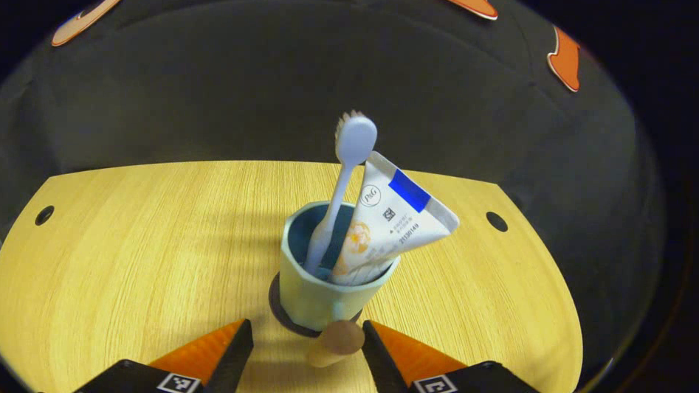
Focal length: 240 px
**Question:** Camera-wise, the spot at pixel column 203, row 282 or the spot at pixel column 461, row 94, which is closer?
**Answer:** The spot at pixel column 203, row 282

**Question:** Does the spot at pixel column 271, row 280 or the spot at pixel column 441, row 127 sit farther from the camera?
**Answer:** The spot at pixel column 441, row 127

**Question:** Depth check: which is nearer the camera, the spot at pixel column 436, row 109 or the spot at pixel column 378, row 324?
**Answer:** The spot at pixel column 378, row 324

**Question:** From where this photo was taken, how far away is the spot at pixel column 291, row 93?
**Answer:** Approx. 269 mm

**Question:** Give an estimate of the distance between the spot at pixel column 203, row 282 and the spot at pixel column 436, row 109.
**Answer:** Approx. 397 mm

